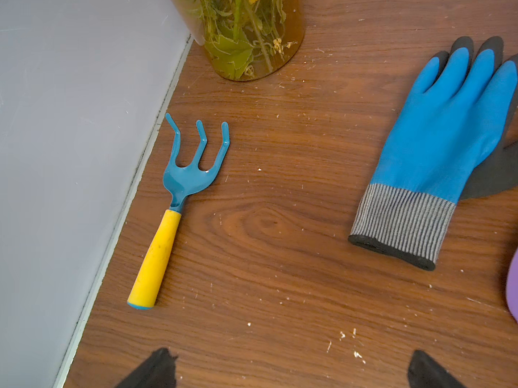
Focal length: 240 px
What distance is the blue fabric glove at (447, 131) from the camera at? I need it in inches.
9.4 in
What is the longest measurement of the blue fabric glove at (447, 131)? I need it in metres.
0.221 m
